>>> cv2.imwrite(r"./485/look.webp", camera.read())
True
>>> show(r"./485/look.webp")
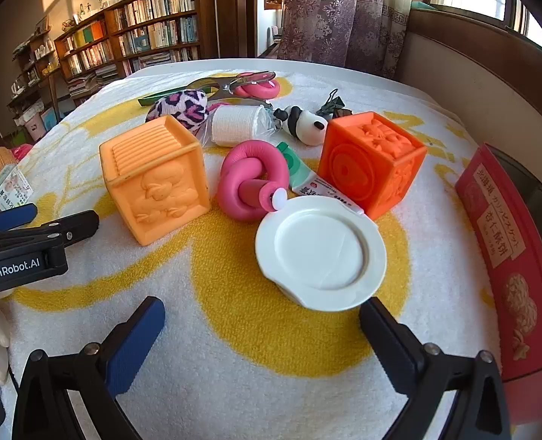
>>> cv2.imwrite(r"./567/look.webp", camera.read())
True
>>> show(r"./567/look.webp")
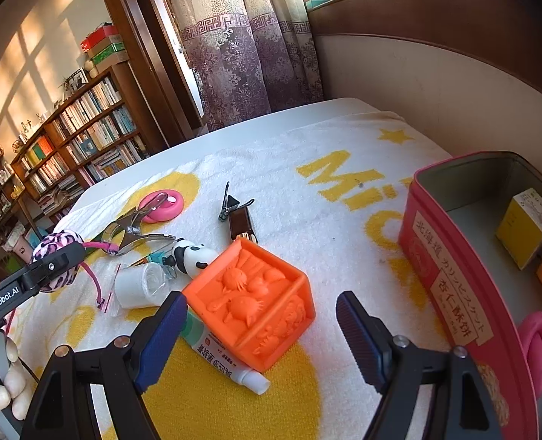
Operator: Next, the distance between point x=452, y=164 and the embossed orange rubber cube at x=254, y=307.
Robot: About 17.8 cm
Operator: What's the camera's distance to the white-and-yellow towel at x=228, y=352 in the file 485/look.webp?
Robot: About 8.6 cm
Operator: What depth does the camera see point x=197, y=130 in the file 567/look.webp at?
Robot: About 253.4 cm
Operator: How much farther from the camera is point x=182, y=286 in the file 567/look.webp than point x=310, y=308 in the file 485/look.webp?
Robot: 10.6 cm
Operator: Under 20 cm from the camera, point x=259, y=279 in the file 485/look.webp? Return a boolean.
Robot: True
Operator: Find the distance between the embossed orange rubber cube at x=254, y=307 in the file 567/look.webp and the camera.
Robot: About 10.6 cm
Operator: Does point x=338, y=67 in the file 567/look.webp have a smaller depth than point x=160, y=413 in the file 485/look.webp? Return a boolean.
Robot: False
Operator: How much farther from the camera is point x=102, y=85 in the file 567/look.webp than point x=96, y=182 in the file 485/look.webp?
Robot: 89.2 cm
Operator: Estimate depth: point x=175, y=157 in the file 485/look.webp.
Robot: About 10.1 cm
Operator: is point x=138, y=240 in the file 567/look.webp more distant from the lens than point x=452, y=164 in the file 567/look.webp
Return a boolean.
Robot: True
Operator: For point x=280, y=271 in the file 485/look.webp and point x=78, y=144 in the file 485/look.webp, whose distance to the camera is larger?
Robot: Point x=78, y=144 in the file 485/look.webp
